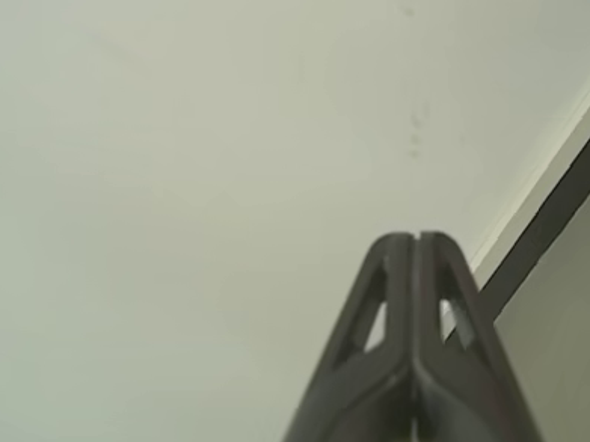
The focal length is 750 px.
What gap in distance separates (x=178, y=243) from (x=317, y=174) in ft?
0.503

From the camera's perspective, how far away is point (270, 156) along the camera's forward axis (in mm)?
698

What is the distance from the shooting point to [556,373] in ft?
2.319

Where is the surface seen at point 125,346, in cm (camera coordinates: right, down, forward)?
(-17.3, 13.3, 80.8)

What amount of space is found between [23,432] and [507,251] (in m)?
0.573

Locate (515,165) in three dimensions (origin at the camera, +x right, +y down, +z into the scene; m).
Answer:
(0.223, -0.057, 0.709)

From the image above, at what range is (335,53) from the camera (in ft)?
2.121

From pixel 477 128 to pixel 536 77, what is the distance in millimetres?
74

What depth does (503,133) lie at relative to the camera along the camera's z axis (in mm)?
689

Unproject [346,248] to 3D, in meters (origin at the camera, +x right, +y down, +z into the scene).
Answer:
(0.055, 0.028, 0.753)

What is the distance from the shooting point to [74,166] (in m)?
0.699

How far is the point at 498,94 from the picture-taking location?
66.9 centimetres

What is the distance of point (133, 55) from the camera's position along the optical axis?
645 millimetres

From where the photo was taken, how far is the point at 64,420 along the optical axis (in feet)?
2.812

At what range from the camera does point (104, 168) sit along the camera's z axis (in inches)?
27.53
